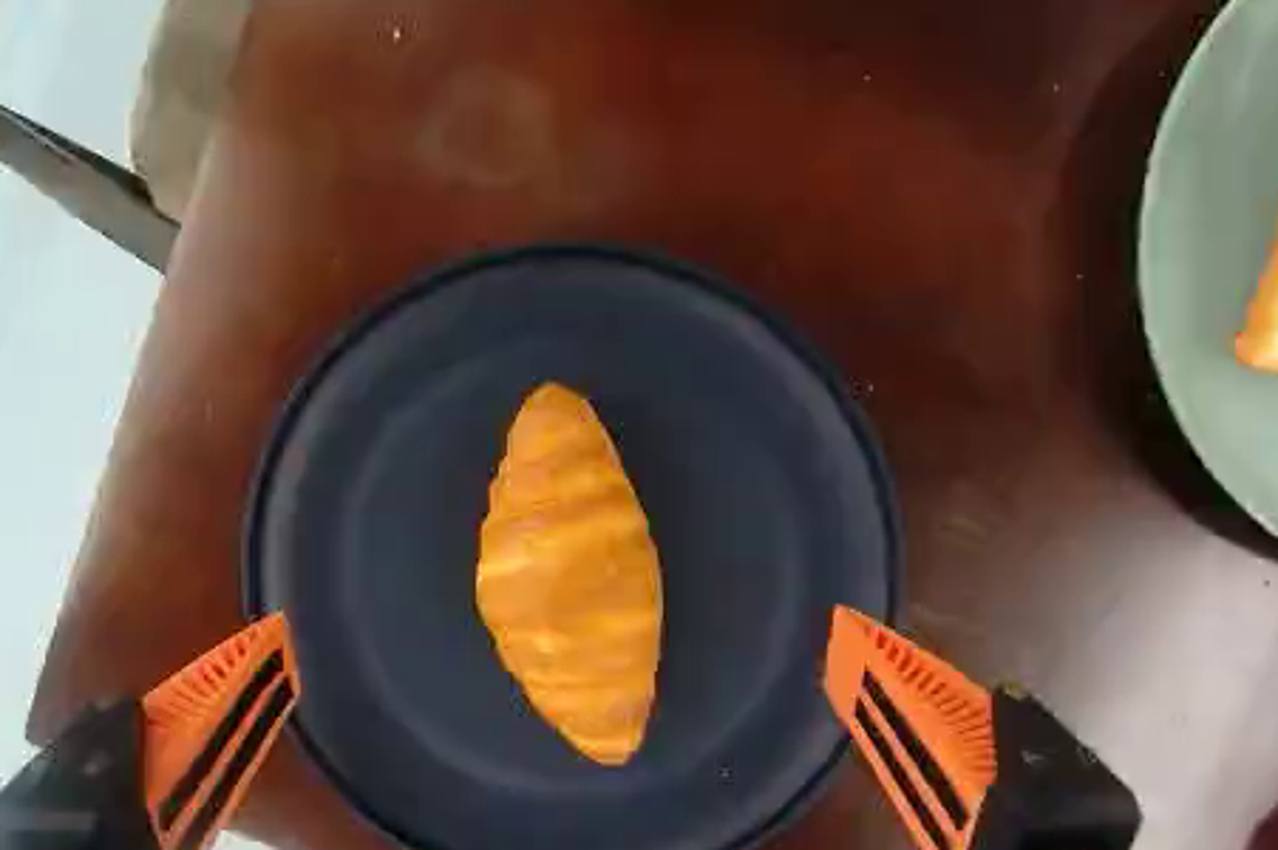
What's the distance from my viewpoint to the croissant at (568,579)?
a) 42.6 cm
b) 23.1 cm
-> b)
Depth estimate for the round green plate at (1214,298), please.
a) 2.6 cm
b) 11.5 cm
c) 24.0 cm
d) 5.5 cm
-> c)
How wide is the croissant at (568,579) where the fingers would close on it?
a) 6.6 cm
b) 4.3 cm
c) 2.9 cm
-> a)
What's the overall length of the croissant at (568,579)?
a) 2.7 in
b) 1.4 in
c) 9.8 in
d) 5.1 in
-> d)
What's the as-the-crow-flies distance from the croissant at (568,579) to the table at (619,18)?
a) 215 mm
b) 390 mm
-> a)
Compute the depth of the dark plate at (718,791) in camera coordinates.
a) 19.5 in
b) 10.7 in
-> b)
